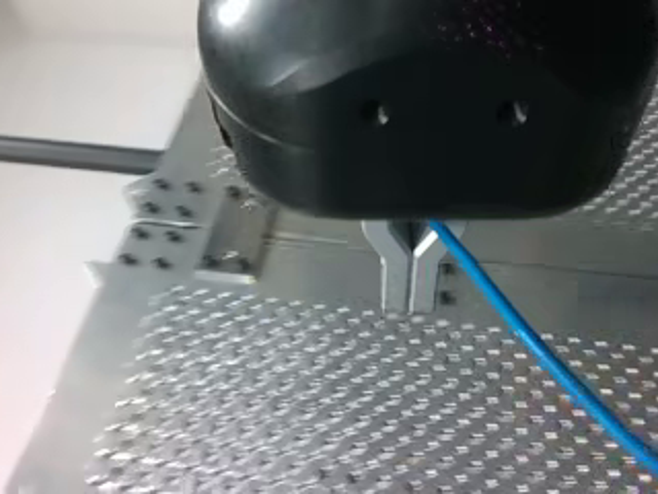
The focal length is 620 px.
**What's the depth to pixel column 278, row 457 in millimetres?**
Close to 430 mm.

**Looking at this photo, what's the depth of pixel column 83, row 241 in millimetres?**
It's roughly 588 mm from the lens.

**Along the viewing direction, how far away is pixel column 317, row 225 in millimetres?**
The camera is 559 mm from pixel column 317, row 225.

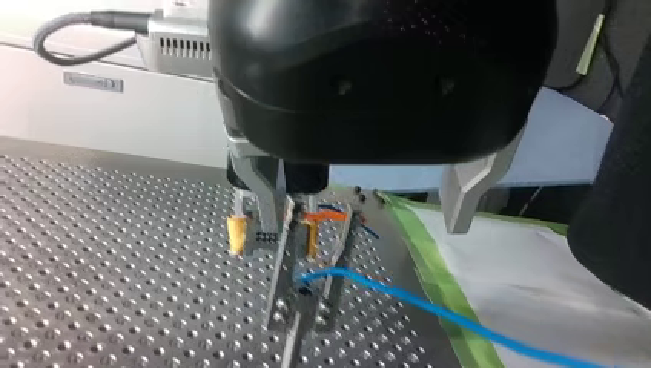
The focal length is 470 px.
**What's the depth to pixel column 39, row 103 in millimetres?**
Close to 1002 mm.

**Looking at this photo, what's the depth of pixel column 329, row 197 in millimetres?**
It's roughly 645 mm from the lens.

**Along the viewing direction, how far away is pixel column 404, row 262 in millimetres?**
The camera is 514 mm from pixel column 404, row 262.

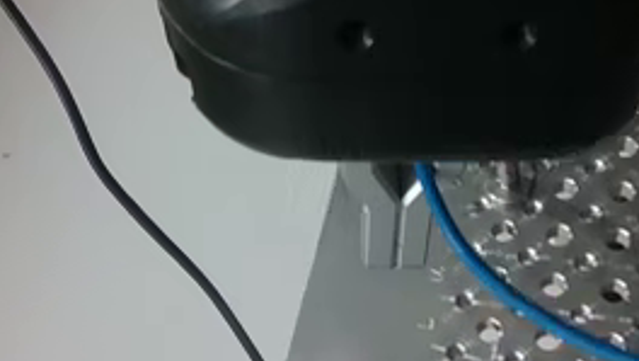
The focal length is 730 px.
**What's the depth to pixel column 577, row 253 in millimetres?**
Close to 262 mm.

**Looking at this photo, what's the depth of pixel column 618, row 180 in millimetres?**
It's roughly 272 mm from the lens.

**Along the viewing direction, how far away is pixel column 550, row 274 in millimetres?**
The camera is 261 mm from pixel column 550, row 274.

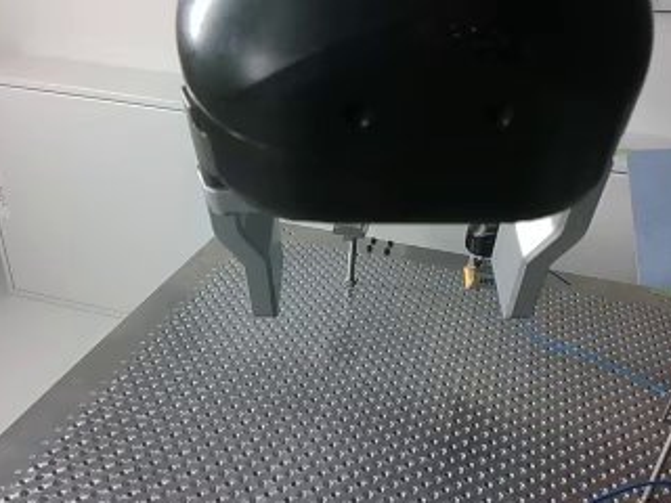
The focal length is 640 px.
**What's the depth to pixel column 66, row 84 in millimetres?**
Close to 1680 mm.

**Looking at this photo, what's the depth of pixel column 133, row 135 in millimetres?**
It's roughly 1674 mm from the lens.

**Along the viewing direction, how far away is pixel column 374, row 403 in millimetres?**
The camera is 717 mm from pixel column 374, row 403.

